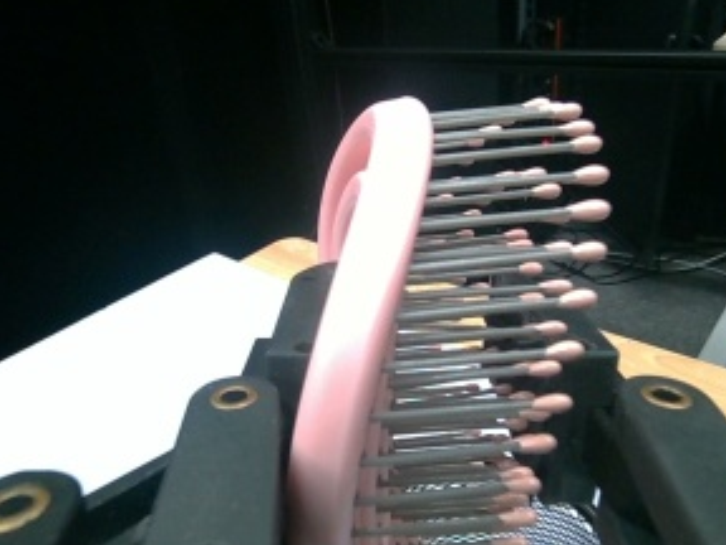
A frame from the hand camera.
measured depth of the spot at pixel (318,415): 63 mm.
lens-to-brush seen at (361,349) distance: 63 mm.
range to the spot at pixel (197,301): 492 mm.
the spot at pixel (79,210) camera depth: 1128 mm.
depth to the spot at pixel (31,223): 1066 mm.
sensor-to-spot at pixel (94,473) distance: 329 mm.
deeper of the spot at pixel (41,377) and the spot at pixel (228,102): The spot at pixel (228,102).
